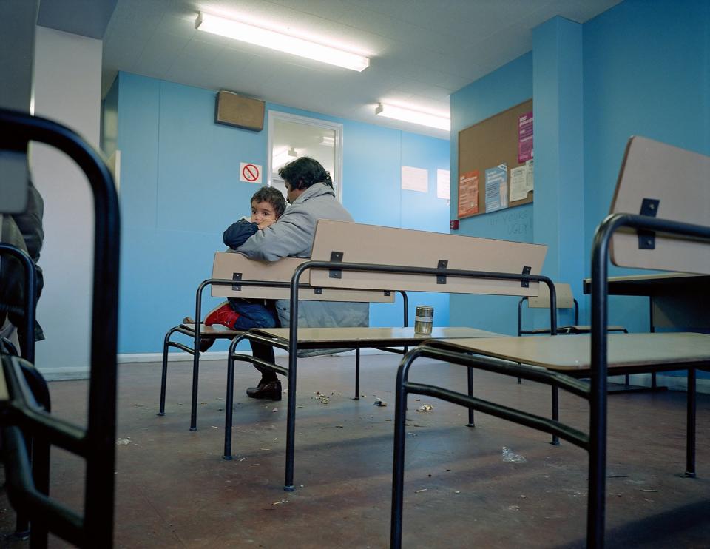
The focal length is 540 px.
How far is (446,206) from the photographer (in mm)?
6863

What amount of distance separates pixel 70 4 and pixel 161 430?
2791 mm

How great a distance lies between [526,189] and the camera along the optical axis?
4.56m

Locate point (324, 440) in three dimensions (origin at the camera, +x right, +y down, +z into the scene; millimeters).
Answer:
(-116, 629, 2047)

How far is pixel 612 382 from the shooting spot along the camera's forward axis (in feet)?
12.7

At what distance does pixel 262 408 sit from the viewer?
2654 mm

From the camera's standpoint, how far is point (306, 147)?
20.2ft

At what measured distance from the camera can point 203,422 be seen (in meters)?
2.35

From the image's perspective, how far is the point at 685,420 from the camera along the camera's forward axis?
7.93 feet

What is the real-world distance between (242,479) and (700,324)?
2224 mm

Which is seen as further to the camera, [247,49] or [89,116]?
[247,49]

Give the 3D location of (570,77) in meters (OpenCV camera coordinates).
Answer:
(1.67, -1.53, 4.20)

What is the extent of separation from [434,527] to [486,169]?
13.9ft

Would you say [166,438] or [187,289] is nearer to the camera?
[166,438]

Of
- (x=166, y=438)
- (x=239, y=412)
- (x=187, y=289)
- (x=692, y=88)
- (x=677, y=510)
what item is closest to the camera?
(x=677, y=510)

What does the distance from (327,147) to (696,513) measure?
544 centimetres

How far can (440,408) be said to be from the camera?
2.73m

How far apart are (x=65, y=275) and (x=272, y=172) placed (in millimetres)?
2660

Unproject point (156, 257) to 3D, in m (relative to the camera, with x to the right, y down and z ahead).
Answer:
(-1.87, -0.16, 5.10)

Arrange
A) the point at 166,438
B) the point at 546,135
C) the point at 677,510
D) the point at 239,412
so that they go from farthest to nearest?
the point at 546,135 → the point at 239,412 → the point at 166,438 → the point at 677,510

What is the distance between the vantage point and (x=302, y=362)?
496 centimetres

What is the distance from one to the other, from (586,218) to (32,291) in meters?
3.92
